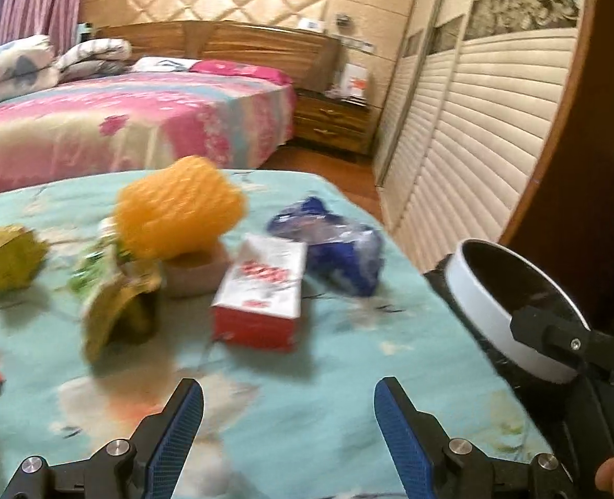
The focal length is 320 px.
Q: i need the depth for point x=402, y=332
(in mm)
A: 220
Q: i need the depth for point x=125, y=342
(in mm)
A: 161
Q: i need the depth for point x=41, y=417
(in mm)
A: 106
Q: i need the depth for point x=342, y=110
(in mm)
A: 2024
Q: i need the depth for point x=104, y=82
(in mm)
A: 1029
Q: i need the depth for point x=157, y=213
(in mm)
A: 170
Q: How much distance separates the camera from point x=495, y=399, in mm?
A: 185
